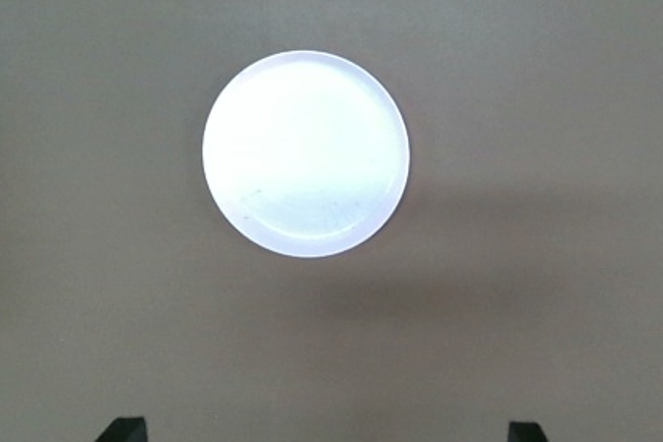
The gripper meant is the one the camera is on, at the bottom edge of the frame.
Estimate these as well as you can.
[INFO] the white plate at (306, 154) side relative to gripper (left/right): Left.
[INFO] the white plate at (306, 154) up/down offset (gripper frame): 7 cm up.
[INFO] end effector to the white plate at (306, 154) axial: 41 cm.
